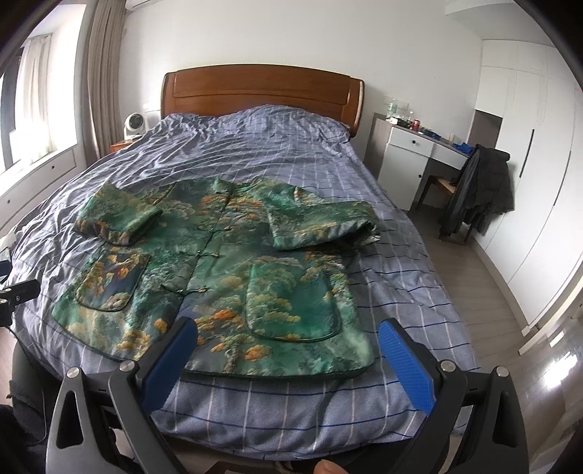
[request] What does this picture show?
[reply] It shows a camouflage garment laid out on a bed in a bedroom, seen past the black parts of a gripper.
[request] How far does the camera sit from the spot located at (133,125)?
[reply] Estimated at 159.5 centimetres.
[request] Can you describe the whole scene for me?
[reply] A bedroom with white walls has a bed with a dark patterned cover, and a green camouflage garment is spread out on top of it. To the right there is a white desk, a chair with something dark draped over it, and tall white doors with black handles. Black gripper parts show along the bottom of the view.
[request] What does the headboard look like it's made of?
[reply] Brown wood
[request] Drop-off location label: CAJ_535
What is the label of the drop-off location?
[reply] The drop-off location label is CAJ_535.
